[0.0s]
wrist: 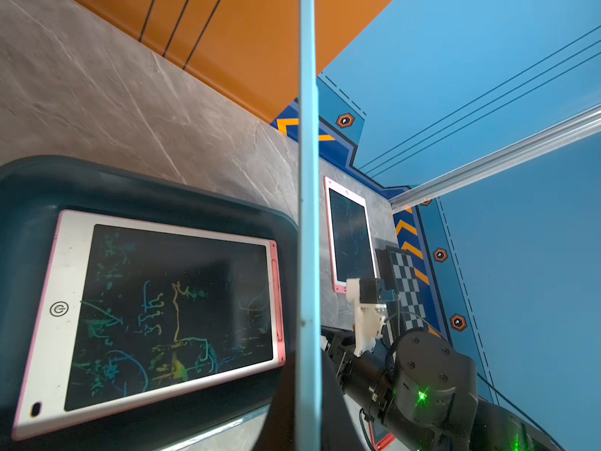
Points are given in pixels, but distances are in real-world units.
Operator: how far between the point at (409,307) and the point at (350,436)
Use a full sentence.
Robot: As the crow flies, the point at (409,307) to the point at (350,436) is 729 mm.
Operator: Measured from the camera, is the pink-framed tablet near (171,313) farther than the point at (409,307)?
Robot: Nope.
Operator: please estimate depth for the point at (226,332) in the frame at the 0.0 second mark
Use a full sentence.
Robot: Seen from the camera, the point at (226,332) in the frame at the 0.0 second mark lies at a depth of 346 mm.
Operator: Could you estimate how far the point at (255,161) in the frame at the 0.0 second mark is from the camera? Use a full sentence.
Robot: The distance between the lens and the point at (255,161) in the frame at the 0.0 second mark is 512 mm.
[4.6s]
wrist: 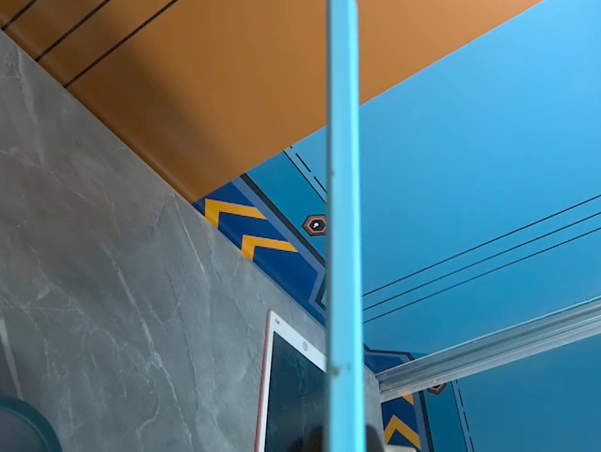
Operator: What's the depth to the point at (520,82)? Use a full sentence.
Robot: Measured from the camera, the point at (520,82) is 491 mm away.
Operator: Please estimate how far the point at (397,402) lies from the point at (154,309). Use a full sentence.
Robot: The distance from the point at (397,402) to the point at (154,309) is 645 mm.
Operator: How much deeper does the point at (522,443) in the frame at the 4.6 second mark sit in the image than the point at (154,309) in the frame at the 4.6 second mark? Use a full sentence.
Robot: Compared with the point at (154,309) in the frame at the 4.6 second mark, the point at (522,443) in the frame at the 4.6 second mark is farther from the lens by 267 mm.
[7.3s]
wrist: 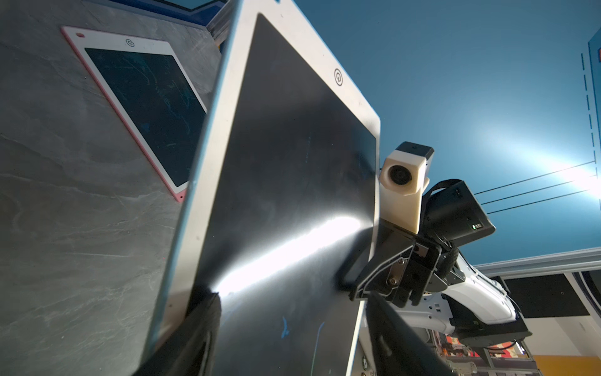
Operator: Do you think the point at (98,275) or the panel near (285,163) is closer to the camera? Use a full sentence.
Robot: Of the point at (98,275) and the panel near (285,163), the camera is closer to the panel near (285,163).
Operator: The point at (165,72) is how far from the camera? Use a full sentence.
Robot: Seen from the camera, the point at (165,72) lies at a depth of 425 mm.
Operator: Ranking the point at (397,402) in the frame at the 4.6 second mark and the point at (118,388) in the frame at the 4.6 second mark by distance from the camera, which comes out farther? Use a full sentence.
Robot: Between the point at (397,402) in the frame at the 4.6 second mark and the point at (118,388) in the frame at the 4.6 second mark, the object deeper in the scene is the point at (397,402) in the frame at the 4.6 second mark.
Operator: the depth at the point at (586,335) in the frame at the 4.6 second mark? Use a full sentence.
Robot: Seen from the camera, the point at (586,335) in the frame at the 4.6 second mark lies at a depth of 774 mm.
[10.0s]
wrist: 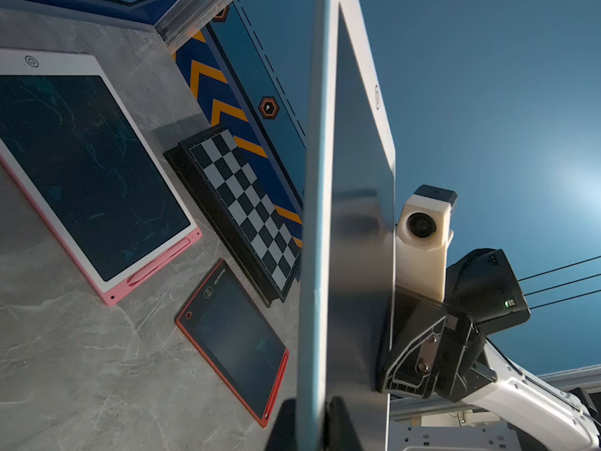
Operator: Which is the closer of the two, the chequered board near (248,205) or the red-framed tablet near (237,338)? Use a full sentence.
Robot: When the chequered board near (248,205) and the red-framed tablet near (237,338) are compared by distance to the camera, the closer is the red-framed tablet.
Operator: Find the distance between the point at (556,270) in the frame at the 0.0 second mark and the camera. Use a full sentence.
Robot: Seen from the camera, the point at (556,270) in the frame at the 0.0 second mark lies at a depth of 614 mm.
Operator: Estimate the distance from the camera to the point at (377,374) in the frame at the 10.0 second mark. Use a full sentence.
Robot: Looking through the camera, the point at (377,374) in the frame at the 10.0 second mark is about 177 mm away.
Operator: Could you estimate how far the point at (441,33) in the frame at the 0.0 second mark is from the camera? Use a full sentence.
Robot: The distance from the camera to the point at (441,33) in the frame at the 0.0 second mark comes out to 441 mm.
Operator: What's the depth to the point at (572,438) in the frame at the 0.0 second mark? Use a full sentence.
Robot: The camera is separated from the point at (572,438) in the frame at the 0.0 second mark by 540 mm.
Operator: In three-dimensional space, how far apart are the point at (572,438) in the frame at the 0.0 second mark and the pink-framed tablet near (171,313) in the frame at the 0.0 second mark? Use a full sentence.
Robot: A straight line from the point at (572,438) in the frame at the 0.0 second mark to the pink-framed tablet near (171,313) in the frame at the 0.0 second mark would be 856 mm long.
